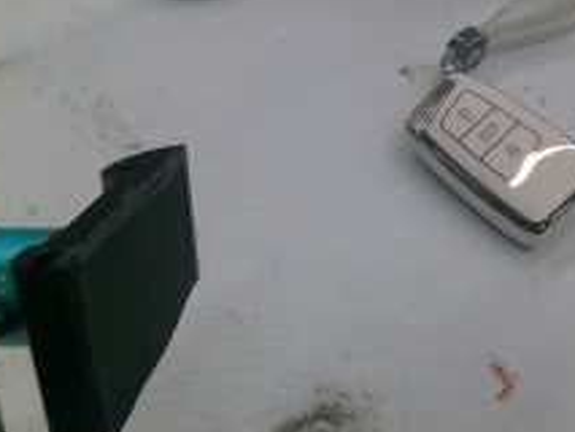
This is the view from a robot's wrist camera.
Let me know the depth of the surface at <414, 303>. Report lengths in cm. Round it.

About 18 cm

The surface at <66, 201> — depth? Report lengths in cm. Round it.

About 21 cm

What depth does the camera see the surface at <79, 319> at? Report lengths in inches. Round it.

About 3 in

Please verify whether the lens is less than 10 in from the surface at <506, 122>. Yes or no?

Yes

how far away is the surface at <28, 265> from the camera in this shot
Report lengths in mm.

About 71 mm

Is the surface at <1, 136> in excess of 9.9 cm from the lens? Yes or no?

Yes

